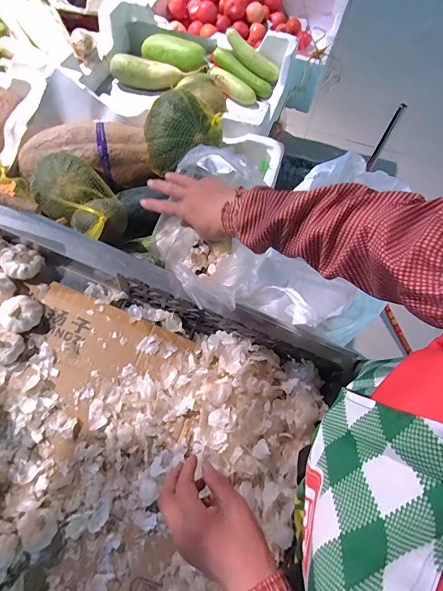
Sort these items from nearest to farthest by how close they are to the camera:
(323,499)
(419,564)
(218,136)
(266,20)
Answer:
(419,564)
(323,499)
(218,136)
(266,20)

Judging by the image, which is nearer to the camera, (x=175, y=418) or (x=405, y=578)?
(x=405, y=578)

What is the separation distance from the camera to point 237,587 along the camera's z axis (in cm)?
32.0

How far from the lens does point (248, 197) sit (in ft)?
1.450

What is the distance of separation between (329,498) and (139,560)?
40.2 centimetres

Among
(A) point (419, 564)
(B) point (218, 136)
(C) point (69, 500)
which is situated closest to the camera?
(A) point (419, 564)

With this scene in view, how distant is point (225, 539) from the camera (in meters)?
0.329

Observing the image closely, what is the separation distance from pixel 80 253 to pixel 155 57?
84.4 centimetres

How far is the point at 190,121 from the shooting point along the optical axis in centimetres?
73.5

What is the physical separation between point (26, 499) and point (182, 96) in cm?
74.7

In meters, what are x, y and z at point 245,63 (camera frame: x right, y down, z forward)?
(0.071, -0.688, 1.051)

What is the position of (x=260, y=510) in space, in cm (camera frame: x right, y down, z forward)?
(5.8, 32.0, 52.8)

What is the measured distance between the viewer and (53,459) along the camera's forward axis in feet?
1.696

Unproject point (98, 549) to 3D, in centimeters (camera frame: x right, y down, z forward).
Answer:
(-17.1, 35.5, 49.6)

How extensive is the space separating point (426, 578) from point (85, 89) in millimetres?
1043

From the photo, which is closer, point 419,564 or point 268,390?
point 419,564

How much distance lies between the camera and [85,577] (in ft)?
1.582

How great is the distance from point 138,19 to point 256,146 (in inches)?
25.66

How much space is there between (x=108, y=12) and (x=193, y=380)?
1.116m

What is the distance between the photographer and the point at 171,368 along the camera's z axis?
58.7cm

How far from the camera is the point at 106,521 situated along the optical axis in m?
0.506

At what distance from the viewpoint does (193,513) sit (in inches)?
13.55
